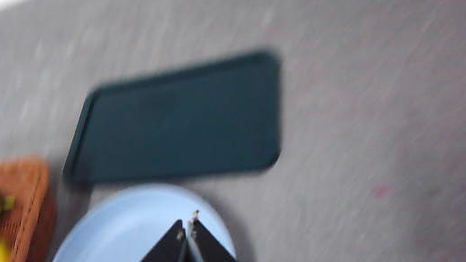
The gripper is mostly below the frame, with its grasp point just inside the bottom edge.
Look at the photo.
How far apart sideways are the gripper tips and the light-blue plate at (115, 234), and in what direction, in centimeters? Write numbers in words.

left seven centimetres

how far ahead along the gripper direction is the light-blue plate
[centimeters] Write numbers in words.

twenty-five centimetres

